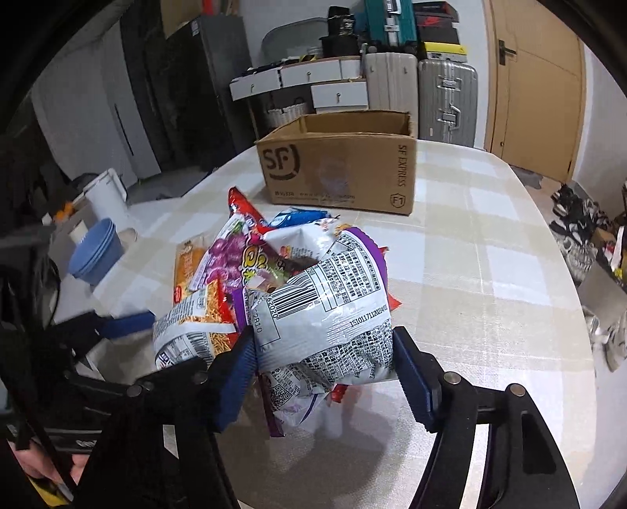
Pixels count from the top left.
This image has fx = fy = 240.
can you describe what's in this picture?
a black and blue gripper is at a round table with a checkered cloth, with a bunch of snack packets and an open cardboard box in front of it and suitcases and a wooden door in the background.
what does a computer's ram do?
it temporarily holds the data and programs the computer is using so they can be reached quickly.
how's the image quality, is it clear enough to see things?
it's fairly clear and well lit around the table, with darker areas on the left and black rounded corners from the lens.
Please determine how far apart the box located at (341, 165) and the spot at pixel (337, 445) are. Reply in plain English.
Measured in 3D, the distance from the box located at (341, 165) to the spot at pixel (337, 445) is 29.4 cm.
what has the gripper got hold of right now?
it's got a bunch of colorful snack packets between its jaws.
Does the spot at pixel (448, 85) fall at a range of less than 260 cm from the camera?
yep
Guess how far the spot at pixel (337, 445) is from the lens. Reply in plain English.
The distance between the lens and the spot at pixel (337, 445) is 13.7 cm.
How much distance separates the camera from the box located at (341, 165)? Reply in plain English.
The camera sees the box located at (341, 165) at a depth of 28.1 cm.
